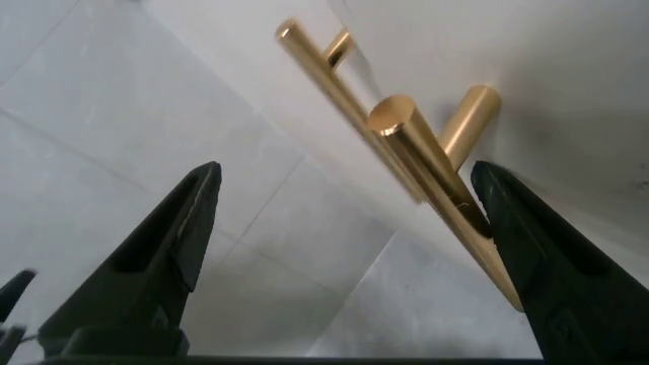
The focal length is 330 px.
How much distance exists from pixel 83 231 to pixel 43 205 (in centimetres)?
6.0

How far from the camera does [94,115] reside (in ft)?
1.37

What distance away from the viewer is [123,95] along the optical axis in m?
0.42

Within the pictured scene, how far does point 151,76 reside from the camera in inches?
16.94

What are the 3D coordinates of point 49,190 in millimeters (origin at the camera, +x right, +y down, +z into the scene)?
(-362, 9, 428)

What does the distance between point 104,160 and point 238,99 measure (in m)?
0.20

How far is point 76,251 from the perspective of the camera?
474 millimetres

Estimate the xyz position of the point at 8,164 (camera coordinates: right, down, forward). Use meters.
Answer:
(-0.386, -0.023, 0.399)

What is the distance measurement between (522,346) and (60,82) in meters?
0.83

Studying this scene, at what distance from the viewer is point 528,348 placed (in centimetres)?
60.8

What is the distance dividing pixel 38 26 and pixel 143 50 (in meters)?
0.10

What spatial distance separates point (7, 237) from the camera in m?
0.43

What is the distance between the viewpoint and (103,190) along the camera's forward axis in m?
0.46

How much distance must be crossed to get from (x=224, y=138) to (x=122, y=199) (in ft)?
0.55

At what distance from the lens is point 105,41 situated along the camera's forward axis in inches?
15.52

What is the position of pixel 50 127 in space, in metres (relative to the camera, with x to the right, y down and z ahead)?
(-0.339, -0.069, 0.402)

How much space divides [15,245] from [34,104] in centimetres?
19.6

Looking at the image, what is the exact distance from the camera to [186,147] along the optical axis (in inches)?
19.12
